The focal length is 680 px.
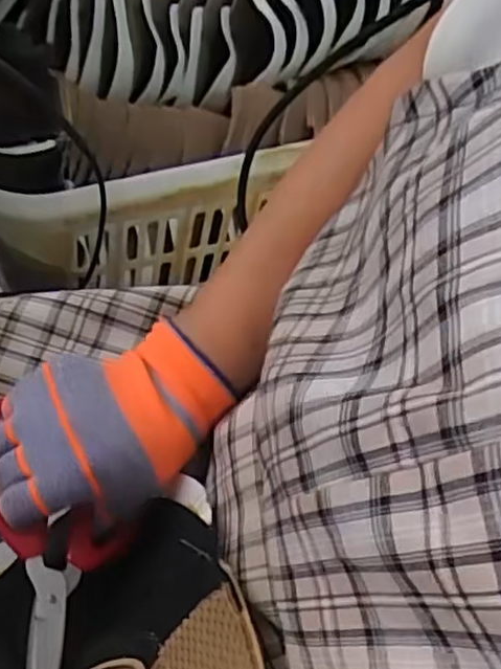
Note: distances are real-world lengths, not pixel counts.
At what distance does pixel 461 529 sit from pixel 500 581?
0.63 inches

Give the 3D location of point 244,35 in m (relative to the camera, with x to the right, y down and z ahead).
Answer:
(-0.019, -0.330, 0.940)

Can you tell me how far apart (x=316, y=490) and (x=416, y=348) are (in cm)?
5.2

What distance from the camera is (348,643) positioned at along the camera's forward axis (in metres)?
0.213

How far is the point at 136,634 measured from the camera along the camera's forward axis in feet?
1.037

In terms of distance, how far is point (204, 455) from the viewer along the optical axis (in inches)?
15.53

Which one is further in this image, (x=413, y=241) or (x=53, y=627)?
(x=53, y=627)

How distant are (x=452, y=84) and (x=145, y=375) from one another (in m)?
0.179

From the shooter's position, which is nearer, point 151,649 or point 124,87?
point 151,649

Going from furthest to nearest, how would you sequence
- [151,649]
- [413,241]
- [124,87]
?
[124,87]
[151,649]
[413,241]

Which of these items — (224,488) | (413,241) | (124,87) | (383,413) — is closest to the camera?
(383,413)

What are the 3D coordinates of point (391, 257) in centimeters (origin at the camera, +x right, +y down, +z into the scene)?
(4.6, -2.2, 26.1)

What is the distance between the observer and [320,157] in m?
0.406

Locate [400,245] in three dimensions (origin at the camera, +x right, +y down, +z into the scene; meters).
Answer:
(0.047, -0.025, 0.257)

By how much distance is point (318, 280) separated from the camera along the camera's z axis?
1.043ft

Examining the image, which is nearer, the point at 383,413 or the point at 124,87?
the point at 383,413

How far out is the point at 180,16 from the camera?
0.939m

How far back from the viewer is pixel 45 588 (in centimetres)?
31.7

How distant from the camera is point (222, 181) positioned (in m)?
0.628

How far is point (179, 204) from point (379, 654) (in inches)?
19.23

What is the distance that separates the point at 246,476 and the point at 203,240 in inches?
17.80

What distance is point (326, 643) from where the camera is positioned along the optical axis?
0.220m
